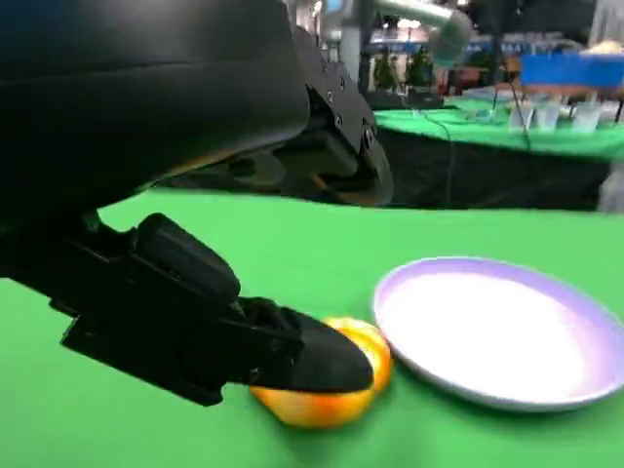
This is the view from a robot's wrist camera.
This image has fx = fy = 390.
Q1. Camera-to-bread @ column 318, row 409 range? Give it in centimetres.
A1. about 22.7 centimeters

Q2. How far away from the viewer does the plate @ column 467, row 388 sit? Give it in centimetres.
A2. about 25.1 centimeters

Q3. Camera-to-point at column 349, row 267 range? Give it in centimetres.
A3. about 45.7 centimeters

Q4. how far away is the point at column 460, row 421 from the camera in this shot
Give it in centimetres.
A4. about 25.1 centimeters

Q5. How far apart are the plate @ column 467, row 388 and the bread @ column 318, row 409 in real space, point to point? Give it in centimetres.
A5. about 10.1 centimeters

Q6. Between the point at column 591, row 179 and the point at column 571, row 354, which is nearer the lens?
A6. the point at column 571, row 354

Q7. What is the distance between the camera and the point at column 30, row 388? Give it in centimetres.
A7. about 27.8 centimeters

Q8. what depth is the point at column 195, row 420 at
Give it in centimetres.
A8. about 25.2 centimeters

